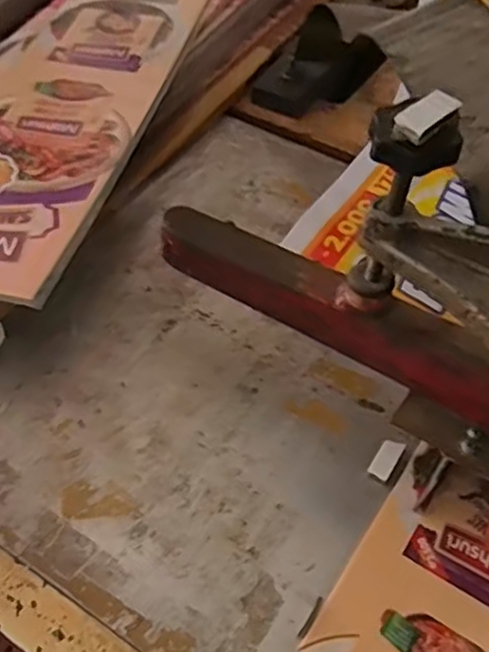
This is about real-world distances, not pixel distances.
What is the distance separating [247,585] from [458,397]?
14.7 centimetres

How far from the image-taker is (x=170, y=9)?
1.997 feet

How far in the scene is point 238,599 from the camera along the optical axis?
0.328 metres

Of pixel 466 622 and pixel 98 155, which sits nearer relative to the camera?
pixel 466 622

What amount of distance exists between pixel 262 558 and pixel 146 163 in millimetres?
333

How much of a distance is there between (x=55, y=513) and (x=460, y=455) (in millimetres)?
226

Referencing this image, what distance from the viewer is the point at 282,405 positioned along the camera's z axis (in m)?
0.406

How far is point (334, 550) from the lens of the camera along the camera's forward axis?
349mm

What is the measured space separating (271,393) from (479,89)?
0.199 meters

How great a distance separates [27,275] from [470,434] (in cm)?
26.7

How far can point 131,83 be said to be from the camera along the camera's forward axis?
0.534 meters

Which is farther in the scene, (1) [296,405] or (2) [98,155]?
(2) [98,155]

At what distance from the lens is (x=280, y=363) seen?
1.412 feet

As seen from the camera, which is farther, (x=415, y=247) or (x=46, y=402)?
(x=46, y=402)

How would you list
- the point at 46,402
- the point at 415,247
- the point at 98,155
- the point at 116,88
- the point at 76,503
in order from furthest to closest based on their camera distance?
the point at 116,88, the point at 98,155, the point at 46,402, the point at 76,503, the point at 415,247

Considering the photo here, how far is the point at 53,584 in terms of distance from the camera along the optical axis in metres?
0.329

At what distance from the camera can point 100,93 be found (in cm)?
52.5

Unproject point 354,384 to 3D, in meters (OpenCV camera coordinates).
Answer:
(0.070, 0.039, 0.421)

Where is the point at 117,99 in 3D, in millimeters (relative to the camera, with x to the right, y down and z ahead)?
(-100, -173, 521)

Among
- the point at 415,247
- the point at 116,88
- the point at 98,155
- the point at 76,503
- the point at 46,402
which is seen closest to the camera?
the point at 415,247

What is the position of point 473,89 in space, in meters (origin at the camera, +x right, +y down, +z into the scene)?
(0.116, -0.119, 0.365)

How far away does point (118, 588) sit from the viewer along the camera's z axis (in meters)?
0.327

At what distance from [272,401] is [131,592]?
0.485ft
